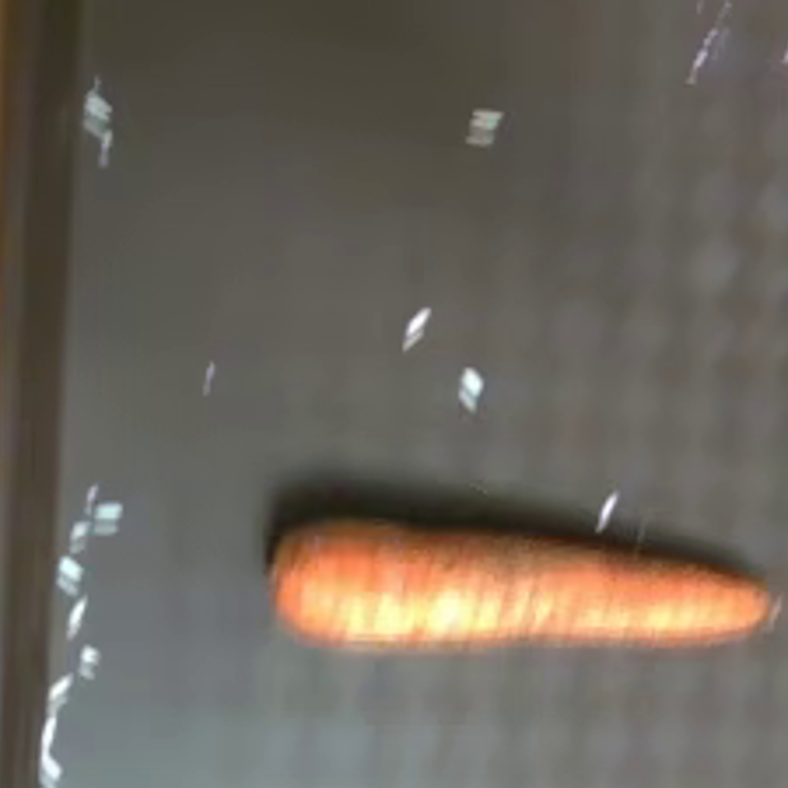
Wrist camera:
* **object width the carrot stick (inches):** 1.0
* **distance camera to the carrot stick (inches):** 10.5
